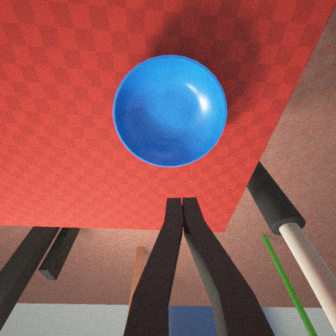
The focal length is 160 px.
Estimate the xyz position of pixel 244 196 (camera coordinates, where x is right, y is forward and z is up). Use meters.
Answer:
(0.689, 1.461, -0.250)

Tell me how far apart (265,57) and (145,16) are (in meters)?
0.17

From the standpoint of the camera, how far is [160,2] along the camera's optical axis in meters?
0.20

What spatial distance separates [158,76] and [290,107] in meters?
1.09

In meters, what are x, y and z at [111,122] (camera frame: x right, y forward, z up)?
(-0.100, 0.291, 0.081)

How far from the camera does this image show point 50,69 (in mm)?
241

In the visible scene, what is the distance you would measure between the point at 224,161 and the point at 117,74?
25.3 cm

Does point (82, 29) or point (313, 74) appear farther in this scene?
point (313, 74)

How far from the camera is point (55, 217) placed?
461 mm

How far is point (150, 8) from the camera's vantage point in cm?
20.1

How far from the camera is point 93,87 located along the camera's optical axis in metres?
0.26

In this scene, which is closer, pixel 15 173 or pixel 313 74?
pixel 15 173

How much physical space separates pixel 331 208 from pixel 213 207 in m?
1.86

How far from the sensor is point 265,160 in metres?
1.23

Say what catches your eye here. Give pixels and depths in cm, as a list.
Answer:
- bowl (170, 111): 27.5 cm

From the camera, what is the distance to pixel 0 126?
295 mm

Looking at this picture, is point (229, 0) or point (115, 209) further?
point (115, 209)

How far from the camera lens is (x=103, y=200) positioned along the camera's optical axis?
41.6 centimetres
